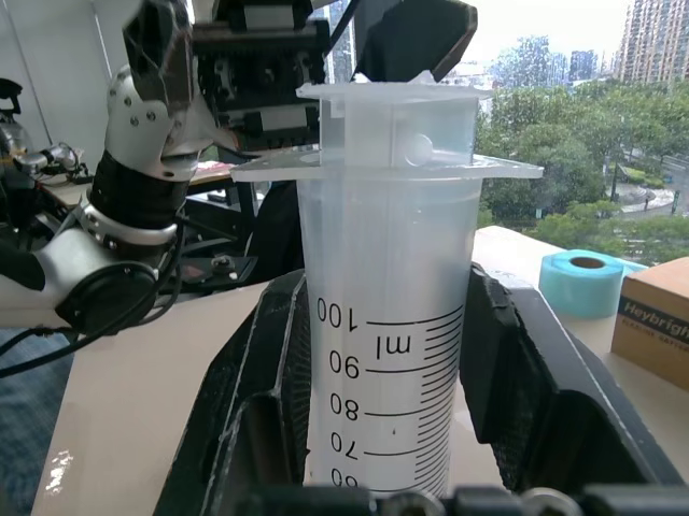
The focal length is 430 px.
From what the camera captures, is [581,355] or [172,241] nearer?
[581,355]

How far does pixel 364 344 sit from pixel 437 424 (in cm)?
2.7

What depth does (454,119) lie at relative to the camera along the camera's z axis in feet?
0.23

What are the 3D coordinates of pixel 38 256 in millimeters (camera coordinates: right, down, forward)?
(-200, -1, 282)

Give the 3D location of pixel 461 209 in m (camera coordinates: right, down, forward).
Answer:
(0.021, -0.009, 0.074)

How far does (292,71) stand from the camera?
16.3cm

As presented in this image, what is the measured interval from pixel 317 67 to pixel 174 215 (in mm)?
178

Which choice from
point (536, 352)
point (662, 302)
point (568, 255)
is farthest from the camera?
point (568, 255)

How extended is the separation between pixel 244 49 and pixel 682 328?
403 mm

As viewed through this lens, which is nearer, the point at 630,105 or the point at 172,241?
the point at 172,241

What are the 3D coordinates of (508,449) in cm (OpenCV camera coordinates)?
(2.8, 3.2, 6.9)

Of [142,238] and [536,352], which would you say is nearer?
[536,352]

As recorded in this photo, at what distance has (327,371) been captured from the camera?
86 mm

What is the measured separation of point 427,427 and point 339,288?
0.118 ft

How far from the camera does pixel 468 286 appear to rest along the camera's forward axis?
86 mm

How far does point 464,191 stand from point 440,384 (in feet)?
0.13

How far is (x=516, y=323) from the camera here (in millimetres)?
69

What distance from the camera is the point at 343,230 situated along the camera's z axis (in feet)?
0.24

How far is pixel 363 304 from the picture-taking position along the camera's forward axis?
0.248 feet

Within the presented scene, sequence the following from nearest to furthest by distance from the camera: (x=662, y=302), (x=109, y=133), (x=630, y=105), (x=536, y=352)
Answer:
(x=536, y=352), (x=109, y=133), (x=662, y=302), (x=630, y=105)

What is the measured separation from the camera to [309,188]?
3.10 inches

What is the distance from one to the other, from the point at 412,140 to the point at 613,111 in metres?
1.01

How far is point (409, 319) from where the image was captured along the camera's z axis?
76mm
